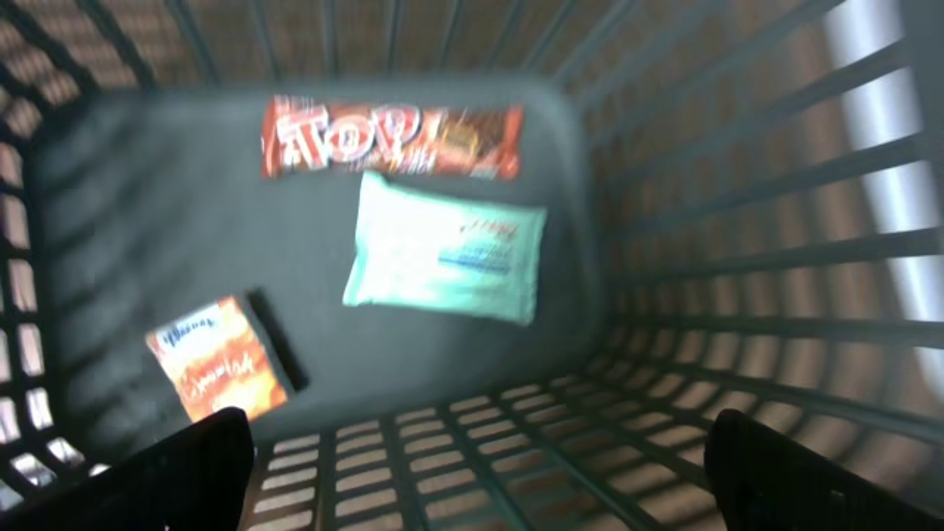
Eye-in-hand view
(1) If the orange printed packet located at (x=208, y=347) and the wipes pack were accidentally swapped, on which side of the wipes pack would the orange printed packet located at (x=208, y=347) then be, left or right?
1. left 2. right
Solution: 2. right
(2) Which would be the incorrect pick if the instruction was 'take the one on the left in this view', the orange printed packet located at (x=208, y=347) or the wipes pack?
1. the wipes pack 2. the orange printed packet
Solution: 1. the wipes pack
